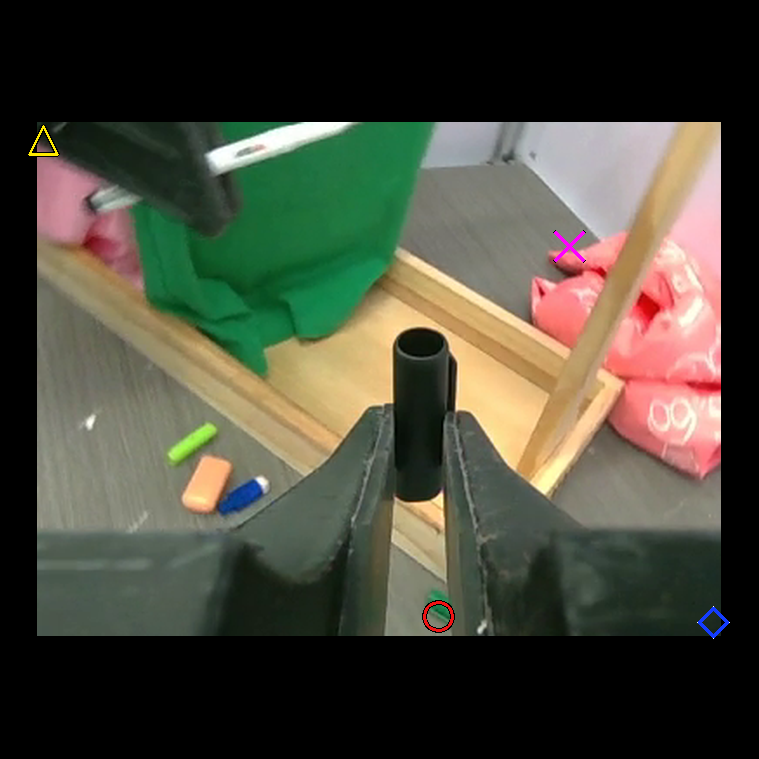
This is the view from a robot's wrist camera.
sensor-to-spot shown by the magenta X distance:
81.8 centimeters
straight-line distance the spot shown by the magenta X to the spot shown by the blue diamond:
83.6 centimeters
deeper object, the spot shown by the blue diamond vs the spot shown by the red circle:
the spot shown by the red circle
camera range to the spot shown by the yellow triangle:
26.9 centimeters
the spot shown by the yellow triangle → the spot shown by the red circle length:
36.8 centimeters
